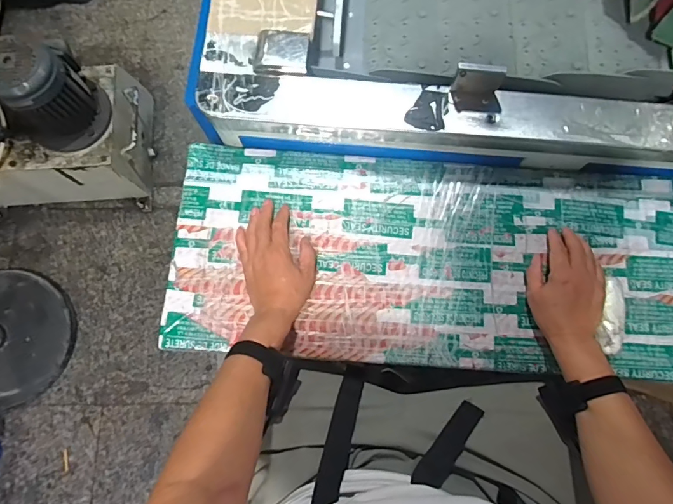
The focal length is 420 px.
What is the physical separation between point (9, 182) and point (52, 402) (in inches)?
26.85

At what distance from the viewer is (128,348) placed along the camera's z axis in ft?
4.283

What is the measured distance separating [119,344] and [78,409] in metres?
0.210

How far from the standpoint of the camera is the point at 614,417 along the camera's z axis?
468mm

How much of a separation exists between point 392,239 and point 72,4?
5.288 feet

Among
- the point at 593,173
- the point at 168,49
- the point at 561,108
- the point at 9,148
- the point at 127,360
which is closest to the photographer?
the point at 561,108

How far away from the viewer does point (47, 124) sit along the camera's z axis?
3.594 ft

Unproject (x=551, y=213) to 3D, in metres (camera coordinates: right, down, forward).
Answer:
(0.339, -0.060, 0.646)

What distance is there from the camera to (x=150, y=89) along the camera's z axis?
1.470 meters

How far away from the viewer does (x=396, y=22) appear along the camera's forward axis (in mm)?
717

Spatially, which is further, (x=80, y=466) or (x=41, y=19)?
(x=41, y=19)

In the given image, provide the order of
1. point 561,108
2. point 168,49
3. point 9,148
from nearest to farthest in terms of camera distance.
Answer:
point 561,108 → point 9,148 → point 168,49

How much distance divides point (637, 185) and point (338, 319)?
524mm

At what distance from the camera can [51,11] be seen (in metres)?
1.539

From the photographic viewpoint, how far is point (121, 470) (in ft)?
4.046

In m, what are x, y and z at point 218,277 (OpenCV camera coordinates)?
(-0.173, 0.037, 0.635)

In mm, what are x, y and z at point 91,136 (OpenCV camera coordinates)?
(-654, -311, 1167)

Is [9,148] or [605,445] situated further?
[9,148]

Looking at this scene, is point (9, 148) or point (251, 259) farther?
point (9, 148)

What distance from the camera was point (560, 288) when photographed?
22.09 inches

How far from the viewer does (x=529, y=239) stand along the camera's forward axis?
0.637 m

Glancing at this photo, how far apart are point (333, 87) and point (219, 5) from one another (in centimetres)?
21.9

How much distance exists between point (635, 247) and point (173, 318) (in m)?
0.706
